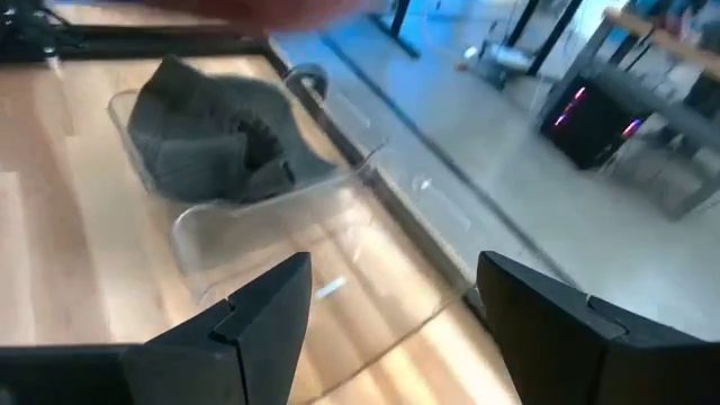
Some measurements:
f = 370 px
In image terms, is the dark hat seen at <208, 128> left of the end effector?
yes
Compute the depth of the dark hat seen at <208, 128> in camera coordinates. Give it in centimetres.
about 38.3 centimeters
